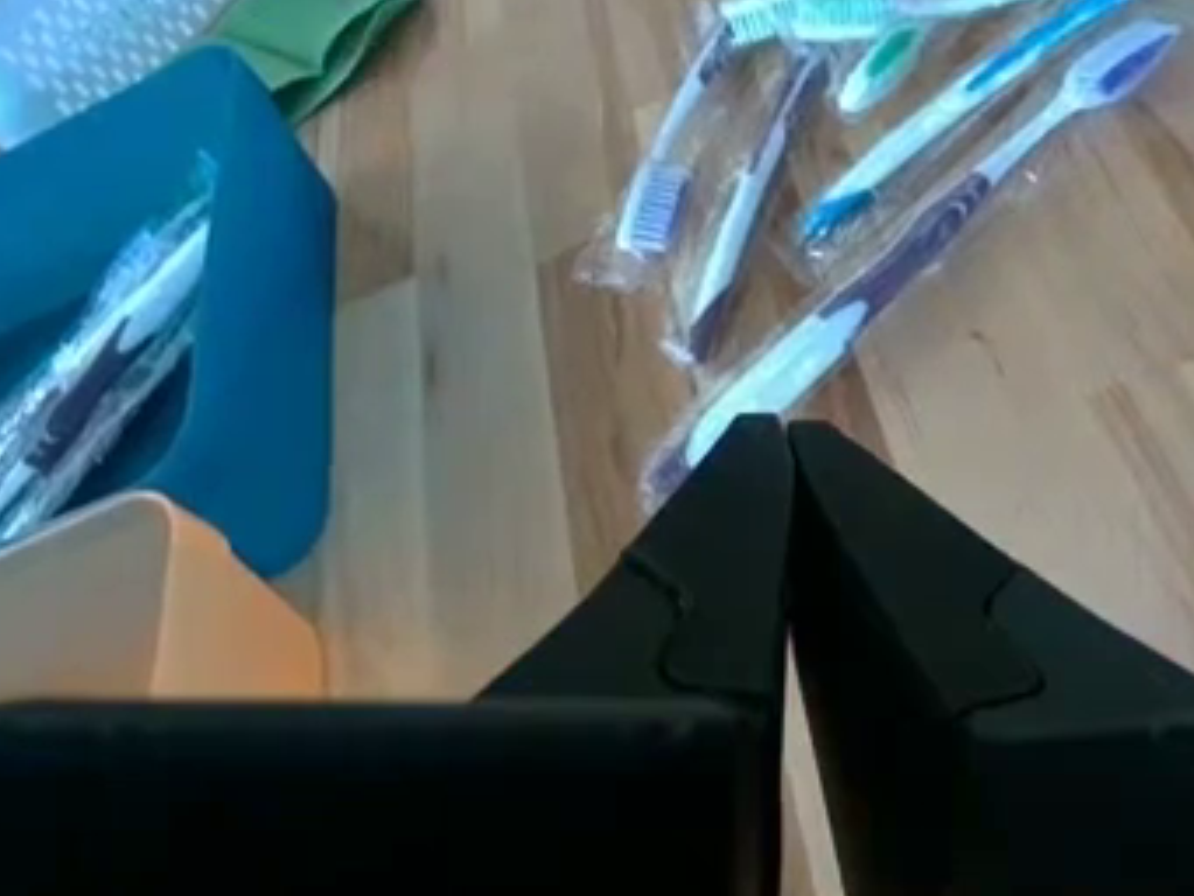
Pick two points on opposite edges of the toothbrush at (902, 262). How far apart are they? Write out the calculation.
Physical span ~ 18.6 cm
Endpoints: (649, 496), (1162, 25)
Apparent span = sqrt((1162 - 649)**2 + (496 - 25)**2) = 696 px
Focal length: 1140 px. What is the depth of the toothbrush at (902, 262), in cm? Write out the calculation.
Depth = focal length * physical span / apparent span = 1140 * 18.6 / 696 = 30.5 cm
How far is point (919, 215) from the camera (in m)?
0.311
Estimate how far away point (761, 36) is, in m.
0.371
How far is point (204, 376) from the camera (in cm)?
30.2
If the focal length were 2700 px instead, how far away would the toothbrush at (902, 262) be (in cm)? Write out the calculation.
Depth = focal length * physical span / apparent span = 2700 * 18.6 / 696 = 72.2 cm
